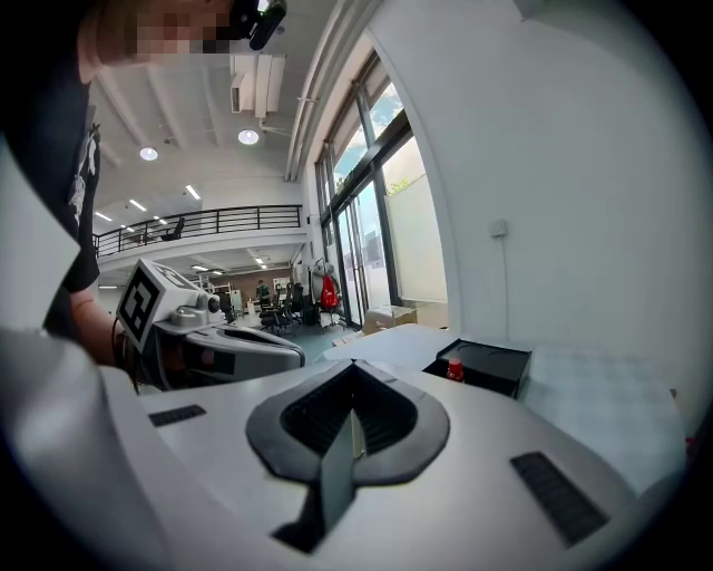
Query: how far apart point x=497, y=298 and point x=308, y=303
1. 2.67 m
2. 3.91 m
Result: 2
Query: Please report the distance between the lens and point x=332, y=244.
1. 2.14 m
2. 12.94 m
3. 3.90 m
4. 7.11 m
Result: 3
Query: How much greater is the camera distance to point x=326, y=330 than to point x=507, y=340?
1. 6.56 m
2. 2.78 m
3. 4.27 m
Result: 2
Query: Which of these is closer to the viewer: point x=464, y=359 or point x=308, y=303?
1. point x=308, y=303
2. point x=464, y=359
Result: 2
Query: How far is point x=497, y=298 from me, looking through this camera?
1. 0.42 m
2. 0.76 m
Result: 2
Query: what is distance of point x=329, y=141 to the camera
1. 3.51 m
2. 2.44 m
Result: 1
